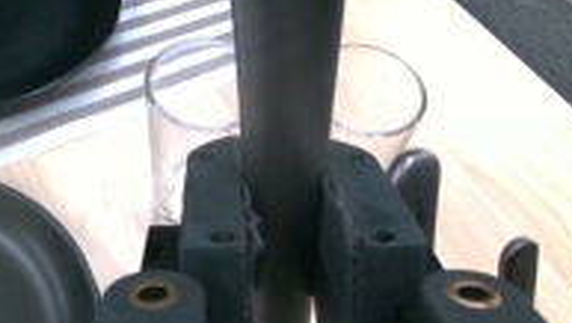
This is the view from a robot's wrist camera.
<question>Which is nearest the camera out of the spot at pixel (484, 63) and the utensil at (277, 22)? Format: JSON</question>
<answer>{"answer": "utensil at (277, 22)"}</answer>
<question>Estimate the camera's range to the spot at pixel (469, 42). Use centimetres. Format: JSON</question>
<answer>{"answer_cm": 52.9}</answer>
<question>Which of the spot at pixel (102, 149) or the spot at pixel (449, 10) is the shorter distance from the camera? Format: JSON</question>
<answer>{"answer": "spot at pixel (102, 149)"}</answer>
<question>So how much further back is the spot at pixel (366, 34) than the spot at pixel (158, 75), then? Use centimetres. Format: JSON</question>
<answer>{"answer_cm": 19.1}</answer>
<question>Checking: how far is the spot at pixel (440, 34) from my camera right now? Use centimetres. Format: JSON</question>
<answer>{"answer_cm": 53.1}</answer>
